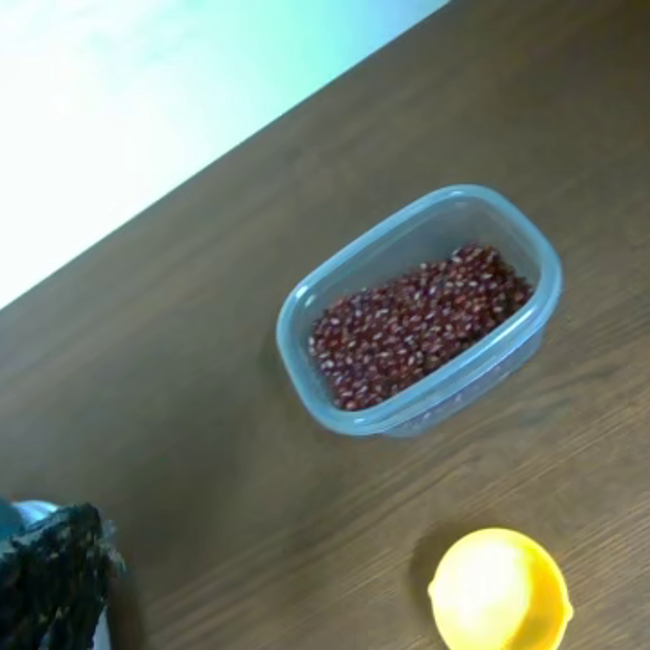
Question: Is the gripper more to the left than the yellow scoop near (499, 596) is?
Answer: yes

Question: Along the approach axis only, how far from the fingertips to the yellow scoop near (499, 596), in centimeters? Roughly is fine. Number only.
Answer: 14

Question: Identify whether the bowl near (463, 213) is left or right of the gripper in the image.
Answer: right

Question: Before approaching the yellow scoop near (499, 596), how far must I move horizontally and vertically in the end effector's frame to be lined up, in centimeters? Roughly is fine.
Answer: right by 5; down by 17

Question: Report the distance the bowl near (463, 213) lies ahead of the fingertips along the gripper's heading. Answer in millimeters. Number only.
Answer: 290

